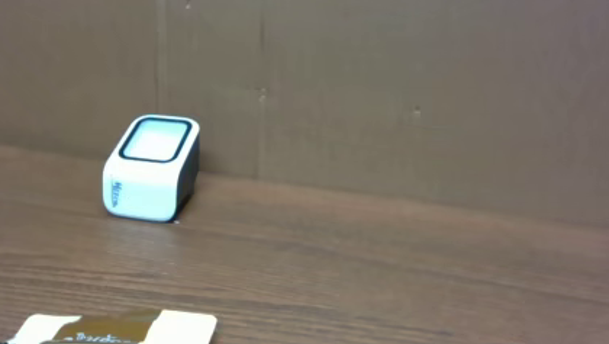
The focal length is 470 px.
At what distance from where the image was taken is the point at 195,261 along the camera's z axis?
0.45 m

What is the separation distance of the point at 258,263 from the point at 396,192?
24.2cm

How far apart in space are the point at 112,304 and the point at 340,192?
0.34 metres

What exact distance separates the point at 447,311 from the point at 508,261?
4.99 inches

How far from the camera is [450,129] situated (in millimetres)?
590

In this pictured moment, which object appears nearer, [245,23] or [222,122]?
[245,23]

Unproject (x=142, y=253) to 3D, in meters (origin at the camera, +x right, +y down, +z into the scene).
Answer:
(-0.163, 0.082, 0.455)

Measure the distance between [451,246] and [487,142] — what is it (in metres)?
0.14

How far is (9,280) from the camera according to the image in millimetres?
389

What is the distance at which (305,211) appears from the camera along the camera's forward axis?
57.5 cm

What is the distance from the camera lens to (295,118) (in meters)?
0.62

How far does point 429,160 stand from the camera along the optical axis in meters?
0.61

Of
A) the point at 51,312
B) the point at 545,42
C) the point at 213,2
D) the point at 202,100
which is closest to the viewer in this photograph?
the point at 51,312

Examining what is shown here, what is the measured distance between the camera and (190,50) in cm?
60.9

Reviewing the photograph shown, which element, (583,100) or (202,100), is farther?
(202,100)

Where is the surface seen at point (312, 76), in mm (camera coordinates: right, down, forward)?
(8, -118, 595)

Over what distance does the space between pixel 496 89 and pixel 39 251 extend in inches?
20.66

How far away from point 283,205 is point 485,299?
0.25 metres

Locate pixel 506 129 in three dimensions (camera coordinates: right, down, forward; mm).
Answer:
(230, -47, 579)

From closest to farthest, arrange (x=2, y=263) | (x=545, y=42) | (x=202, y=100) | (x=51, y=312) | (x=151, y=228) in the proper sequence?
(x=51, y=312) → (x=2, y=263) → (x=151, y=228) → (x=545, y=42) → (x=202, y=100)

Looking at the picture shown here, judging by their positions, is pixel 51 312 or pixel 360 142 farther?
pixel 360 142

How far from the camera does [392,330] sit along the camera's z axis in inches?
15.24

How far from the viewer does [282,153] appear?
63.7 centimetres
